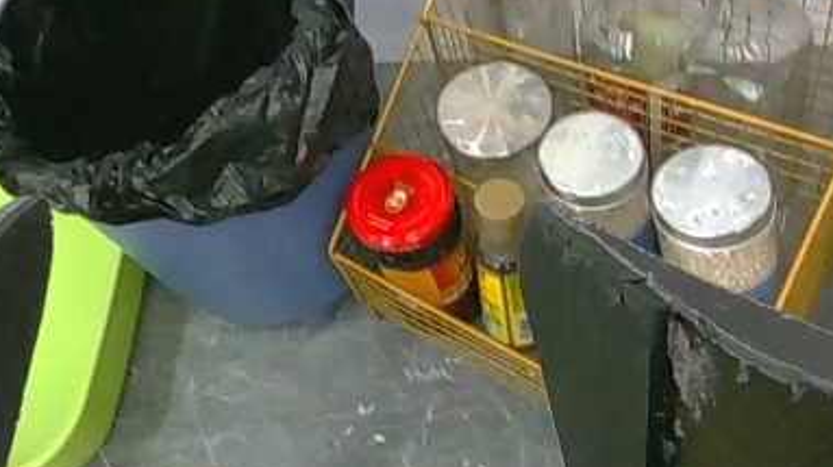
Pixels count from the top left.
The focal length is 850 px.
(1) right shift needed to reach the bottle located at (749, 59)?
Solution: Yes.
